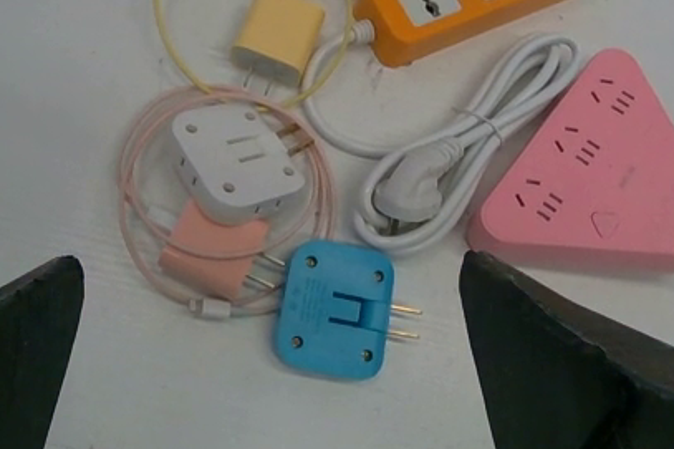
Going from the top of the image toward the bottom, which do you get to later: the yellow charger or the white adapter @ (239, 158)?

the white adapter

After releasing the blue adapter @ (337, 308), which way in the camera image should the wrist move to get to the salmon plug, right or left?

left

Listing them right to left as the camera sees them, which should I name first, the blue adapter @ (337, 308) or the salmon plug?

the blue adapter

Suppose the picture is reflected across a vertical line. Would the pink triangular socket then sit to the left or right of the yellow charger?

left

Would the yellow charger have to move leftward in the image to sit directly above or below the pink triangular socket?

no

